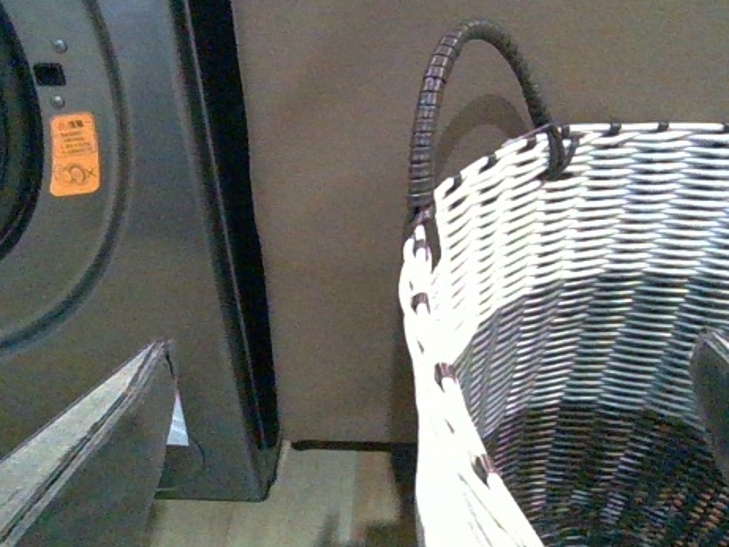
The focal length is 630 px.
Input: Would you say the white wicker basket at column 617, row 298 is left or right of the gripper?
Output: right
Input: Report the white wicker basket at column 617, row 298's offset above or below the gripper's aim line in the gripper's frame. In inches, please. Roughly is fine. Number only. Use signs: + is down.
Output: 9
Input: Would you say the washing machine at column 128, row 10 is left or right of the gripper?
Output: left
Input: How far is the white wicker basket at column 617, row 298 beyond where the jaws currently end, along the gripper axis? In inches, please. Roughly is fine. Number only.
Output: 12
